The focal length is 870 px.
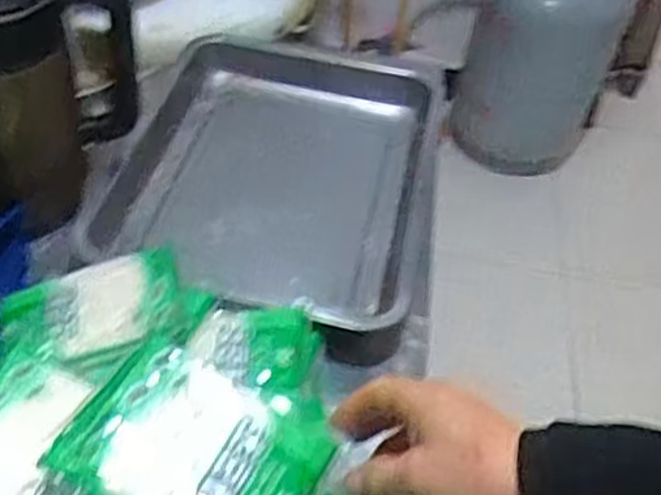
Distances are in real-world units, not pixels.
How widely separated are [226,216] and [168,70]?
26.7 cm

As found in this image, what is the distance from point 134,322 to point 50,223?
20.6cm

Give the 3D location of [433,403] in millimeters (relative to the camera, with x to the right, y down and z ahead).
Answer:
(60, 92, 526)

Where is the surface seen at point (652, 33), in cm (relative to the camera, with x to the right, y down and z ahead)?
(84.5, -56.5, 231.2)

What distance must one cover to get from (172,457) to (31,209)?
13.61 inches

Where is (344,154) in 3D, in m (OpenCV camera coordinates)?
(0.015, -0.100, 0.928)

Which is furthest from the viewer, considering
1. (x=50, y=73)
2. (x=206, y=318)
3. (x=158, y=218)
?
(x=158, y=218)

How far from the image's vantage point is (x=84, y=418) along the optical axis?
1.811 ft

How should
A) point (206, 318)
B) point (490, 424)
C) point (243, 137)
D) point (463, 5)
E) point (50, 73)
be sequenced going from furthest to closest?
1. point (463, 5)
2. point (243, 137)
3. point (50, 73)
4. point (206, 318)
5. point (490, 424)

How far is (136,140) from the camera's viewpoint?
84.4 cm

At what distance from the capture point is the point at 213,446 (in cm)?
54.9

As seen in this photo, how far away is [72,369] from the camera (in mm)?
615

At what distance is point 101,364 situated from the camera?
0.620 m

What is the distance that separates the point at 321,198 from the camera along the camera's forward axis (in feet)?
2.896

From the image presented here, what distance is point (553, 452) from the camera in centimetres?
49.1

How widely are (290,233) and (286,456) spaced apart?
1.069 feet

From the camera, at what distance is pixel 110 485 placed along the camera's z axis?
0.515 meters

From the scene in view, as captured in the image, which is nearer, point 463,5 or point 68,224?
point 68,224

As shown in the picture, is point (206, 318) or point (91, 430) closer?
point (91, 430)

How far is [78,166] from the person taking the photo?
0.803 meters

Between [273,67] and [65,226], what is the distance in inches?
13.48

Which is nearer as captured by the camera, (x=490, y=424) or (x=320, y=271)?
(x=490, y=424)

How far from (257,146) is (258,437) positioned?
0.423 m
